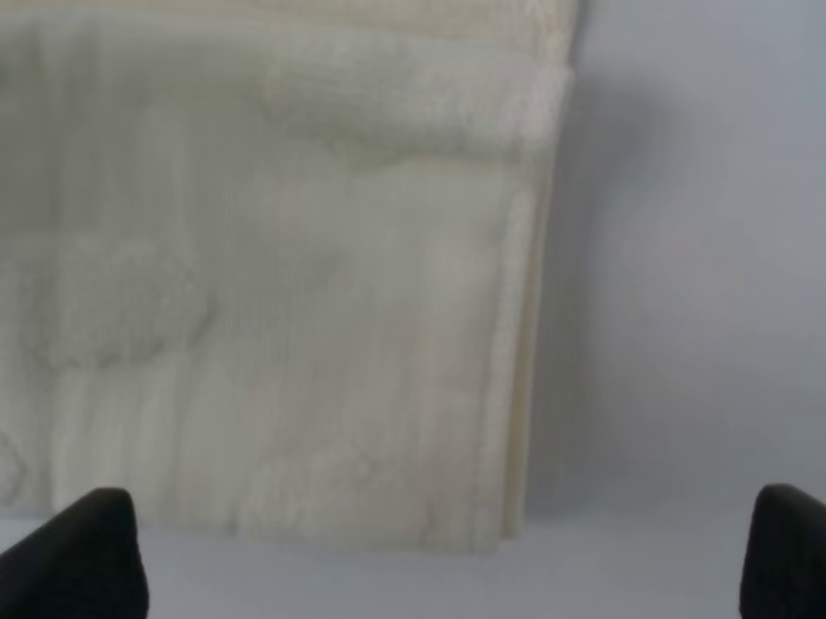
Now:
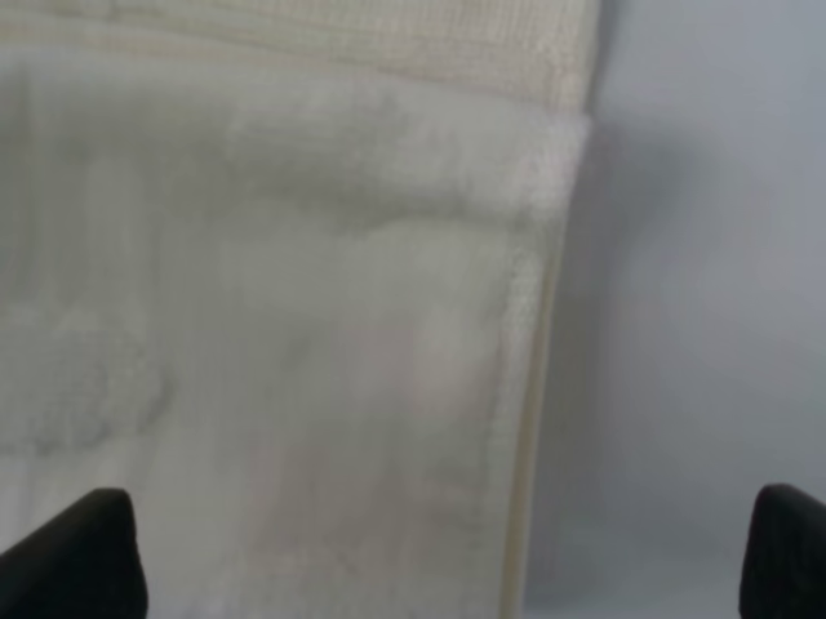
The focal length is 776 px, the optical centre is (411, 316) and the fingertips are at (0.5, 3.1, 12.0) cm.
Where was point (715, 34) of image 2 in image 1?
out of view
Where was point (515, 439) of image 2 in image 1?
[514, 350]
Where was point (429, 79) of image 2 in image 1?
[433, 31]
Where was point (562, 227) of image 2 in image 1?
[550, 164]
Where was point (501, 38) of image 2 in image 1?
[494, 2]
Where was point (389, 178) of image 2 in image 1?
[401, 117]
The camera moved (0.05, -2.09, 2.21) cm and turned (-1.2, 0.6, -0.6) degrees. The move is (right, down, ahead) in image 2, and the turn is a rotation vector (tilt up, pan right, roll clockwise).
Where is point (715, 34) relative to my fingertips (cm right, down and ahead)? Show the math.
Match in image 1: out of view, so can't triangulate
Estimated depth ≈ 14.2 cm
Right of the camera = (x - centre x) × depth / focal length = (715 - 411) × 14.2 / 776 = 5.6 cm
Down from the camera = (y - centre y) × depth / focal length = (34 - 316) × 14.2 / 776 = -5.2 cm
Offset = (right, down, depth) - fingertips = (5.6, -5.2, 14.2) - (0.5, 3.1, 12.0) = (5.1, -8.3, 2.2) cm
Would the fingertips close on that exact spot? no
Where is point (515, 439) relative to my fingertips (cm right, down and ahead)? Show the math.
Match in image 1: (514, 350)
Lens distortion: small
Corrected for the turn = (514, 350) rotated by (1.2, -0.6, 0.6) degrees = (505, 335)
Shift in y = 335 - 439 = -104 px
Pixels from centre = 335 - 316 = 19 px
Depth = (focal length × move down - pixels from centre × move ahead) / shift = (776 × (-2.09) - 19 × 2.21) / (-104) = (-1621.84 - 41.99) / (-104) = -1663.83 / (-104) = 16.0 cm
Right of the camera = (x - centre x) × depth / focal length = (515 - 411) × 16.0 / 776 = 2.1 cm
Down from the camera = (y - centre y) × depth / focal length = (439 - 316) × 16.0 / 776 = 2.5 cm
Offset = (right, down, depth) - fingertips = (2.1, 2.5, 16.0) - (0.5, 3.1, 12.0) = (1.6, -0.6, 4.0) cm
Would the fingertips close on that exact spot? no
